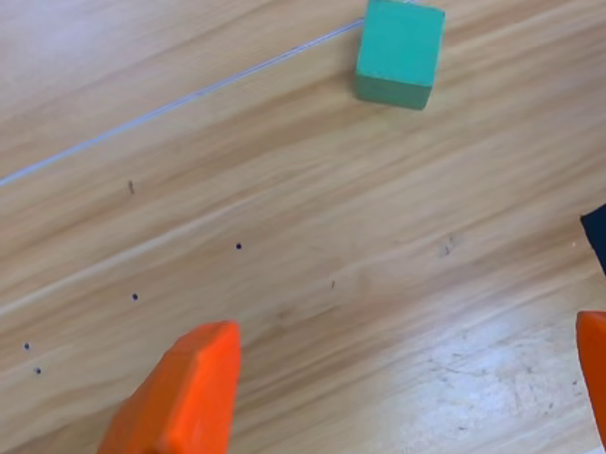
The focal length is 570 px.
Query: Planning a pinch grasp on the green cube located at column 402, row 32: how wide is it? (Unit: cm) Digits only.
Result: 4.0
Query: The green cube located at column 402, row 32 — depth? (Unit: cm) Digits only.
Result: 28.7
